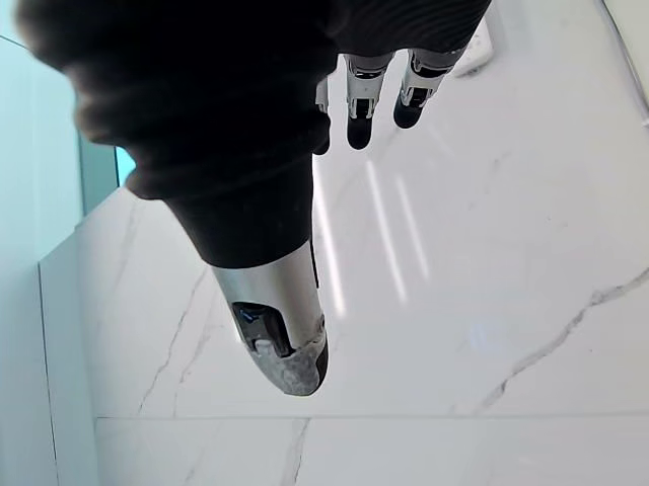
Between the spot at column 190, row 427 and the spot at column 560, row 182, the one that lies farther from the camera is the spot at column 190, row 427.
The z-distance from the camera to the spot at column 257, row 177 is 74 millimeters.
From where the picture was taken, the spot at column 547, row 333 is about 449 millimeters away.
